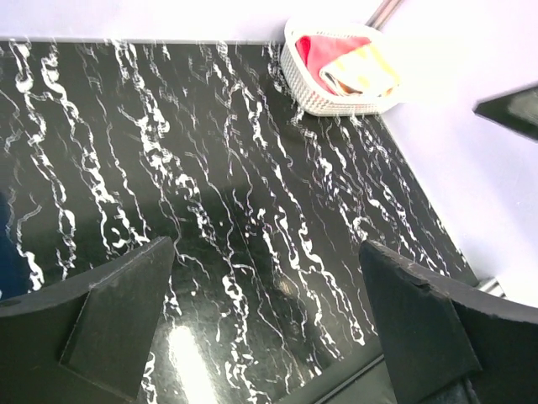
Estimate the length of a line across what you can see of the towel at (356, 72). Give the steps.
Real span ≈ 12.9 cm
Opposite edges: (344, 54), (372, 96)
Span in pixels = √((372 - 344)² + (96 - 54)²) = 50 px
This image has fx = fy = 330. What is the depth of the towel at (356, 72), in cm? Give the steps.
Depth = focal length × real span / span in pixels = 330 × 12.9 / 50 = 85.1 cm
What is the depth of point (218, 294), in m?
0.515
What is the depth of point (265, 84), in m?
0.749
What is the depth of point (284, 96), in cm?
76.0
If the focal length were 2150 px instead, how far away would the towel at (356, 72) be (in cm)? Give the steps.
Depth = focal length × real span / span in pixels = 2150 × 12.9 / 50 = 554.7 cm
